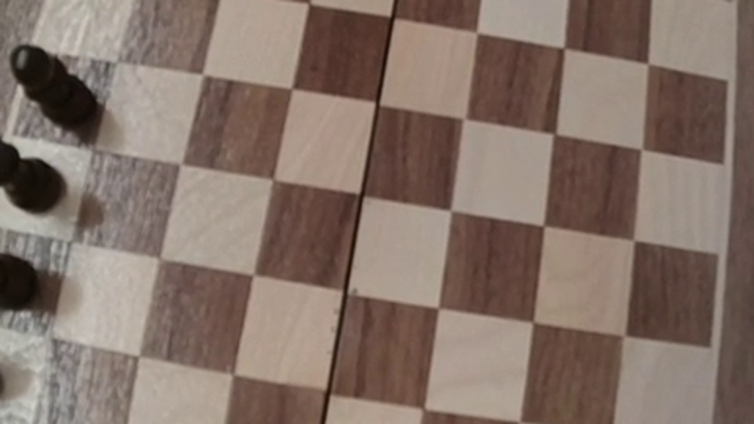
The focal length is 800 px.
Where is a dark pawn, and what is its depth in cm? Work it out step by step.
Position in the image: (66, 101)
Edges: (35, 100), (66, 69)
Apparent span = √((66 − 35)² + (100 − 69)²) = 44 px
Real span ≈ 1.3 cm
Depth = focal length × real span / apparent span = 800 × 1.3 / 44 = 23.6 cm
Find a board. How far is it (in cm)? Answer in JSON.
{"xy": [410, 256], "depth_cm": 24.7}
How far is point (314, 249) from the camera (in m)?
0.247
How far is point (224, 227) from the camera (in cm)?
24.8
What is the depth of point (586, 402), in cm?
23.8
